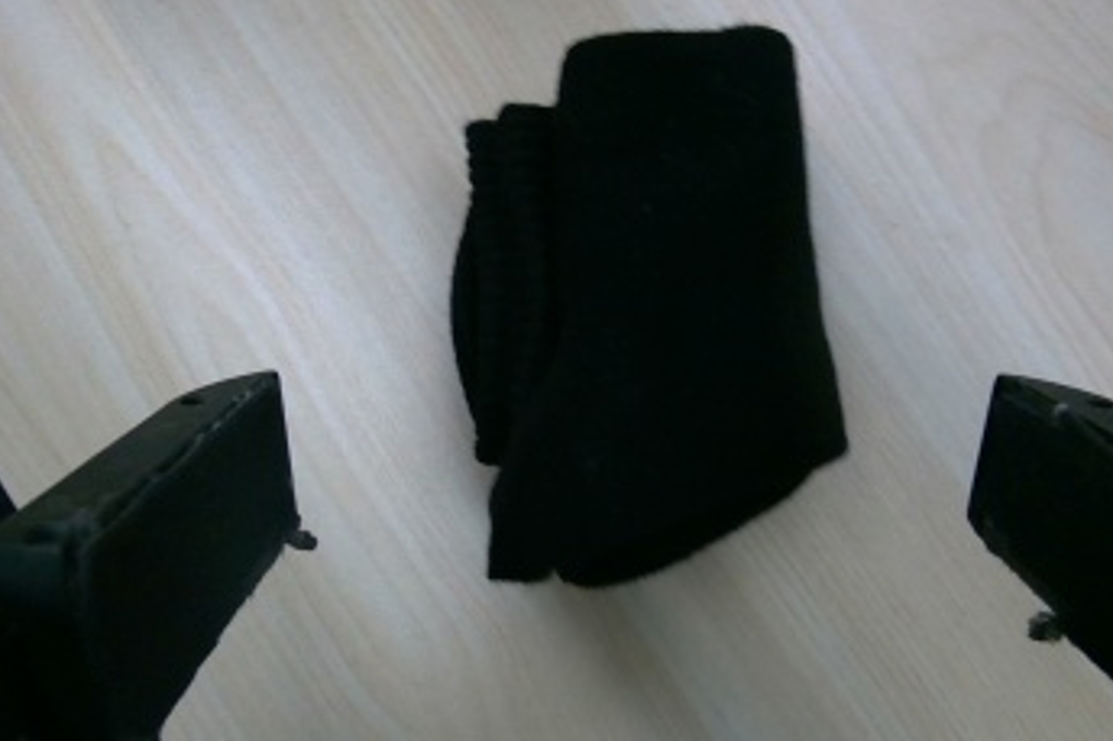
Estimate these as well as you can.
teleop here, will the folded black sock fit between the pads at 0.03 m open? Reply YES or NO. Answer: NO
